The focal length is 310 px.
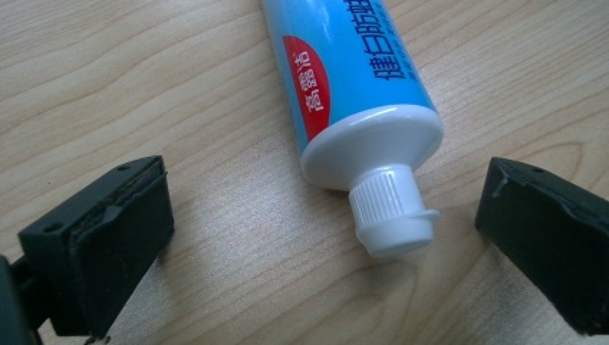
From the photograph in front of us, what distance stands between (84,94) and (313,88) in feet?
0.30

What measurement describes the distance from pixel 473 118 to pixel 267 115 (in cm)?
7.4

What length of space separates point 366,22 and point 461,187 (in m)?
0.06

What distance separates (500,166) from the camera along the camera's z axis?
7.6cm

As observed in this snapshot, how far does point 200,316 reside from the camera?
0.09 m

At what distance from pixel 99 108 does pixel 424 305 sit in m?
0.13

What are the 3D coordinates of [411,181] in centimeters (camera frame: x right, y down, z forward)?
(2.5, 0.2, 7.3)

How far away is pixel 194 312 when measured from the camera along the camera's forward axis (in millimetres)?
86

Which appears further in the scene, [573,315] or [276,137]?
[276,137]

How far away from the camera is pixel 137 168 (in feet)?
0.24

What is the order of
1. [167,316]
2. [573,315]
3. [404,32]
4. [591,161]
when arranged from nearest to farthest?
[573,315]
[167,316]
[591,161]
[404,32]

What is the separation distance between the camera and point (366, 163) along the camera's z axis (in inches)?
2.87

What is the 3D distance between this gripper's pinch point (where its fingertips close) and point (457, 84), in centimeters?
6.0

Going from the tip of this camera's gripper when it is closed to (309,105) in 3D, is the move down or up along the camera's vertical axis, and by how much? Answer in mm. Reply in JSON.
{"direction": "up", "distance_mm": 18}

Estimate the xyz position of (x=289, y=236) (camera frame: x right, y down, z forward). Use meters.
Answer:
(-0.005, 0.019, 0.095)

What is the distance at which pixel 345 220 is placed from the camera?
0.318 feet

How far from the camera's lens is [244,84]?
0.12 meters

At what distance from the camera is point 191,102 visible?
0.369 ft

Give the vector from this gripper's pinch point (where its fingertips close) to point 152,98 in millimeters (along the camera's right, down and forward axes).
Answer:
(-65, -29, 1)

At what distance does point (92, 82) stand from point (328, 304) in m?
0.11

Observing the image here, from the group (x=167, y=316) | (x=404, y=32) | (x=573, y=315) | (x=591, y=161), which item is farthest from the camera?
(x=404, y=32)

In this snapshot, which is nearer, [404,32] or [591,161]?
[591,161]

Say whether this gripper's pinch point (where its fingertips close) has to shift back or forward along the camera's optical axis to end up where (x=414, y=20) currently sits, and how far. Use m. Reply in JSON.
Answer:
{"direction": "forward", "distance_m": 0.019}

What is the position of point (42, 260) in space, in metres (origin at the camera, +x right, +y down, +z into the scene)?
(-0.044, 0.015, 0.051)

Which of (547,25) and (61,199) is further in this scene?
(547,25)

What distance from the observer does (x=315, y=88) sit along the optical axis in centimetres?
7.7

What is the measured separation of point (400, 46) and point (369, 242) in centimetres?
5.0
